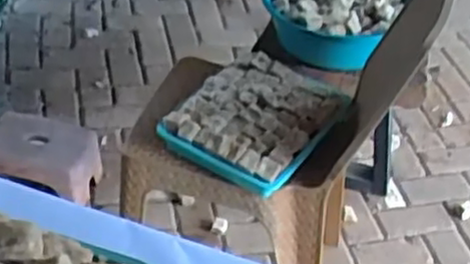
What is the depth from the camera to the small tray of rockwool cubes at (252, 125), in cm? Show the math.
Opposite edges: (156, 132), (349, 100)
Real size parallel to the image plane ≈ 38.8 cm
Apparent size = √((349 − 156)² + (132 − 100)²) = 196 px
Focal length ≈ 730 px
Depth = focal length × real size / apparent size = 730 × 38.8 / 196 = 144.5 cm
